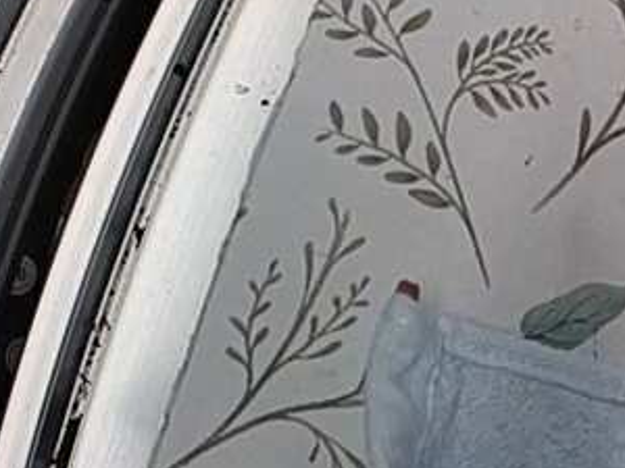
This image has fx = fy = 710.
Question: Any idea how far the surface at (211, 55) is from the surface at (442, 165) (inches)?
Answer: Estimated: 2.1 inches.

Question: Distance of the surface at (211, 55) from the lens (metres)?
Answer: Roughly 0.146 metres.

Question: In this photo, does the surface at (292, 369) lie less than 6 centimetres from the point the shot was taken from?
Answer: no

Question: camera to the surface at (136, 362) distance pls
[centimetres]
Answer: I'd estimate 13.6 centimetres.

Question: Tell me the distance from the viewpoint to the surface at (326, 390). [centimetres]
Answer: That's 13.5 centimetres.

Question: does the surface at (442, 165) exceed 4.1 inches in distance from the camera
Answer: yes

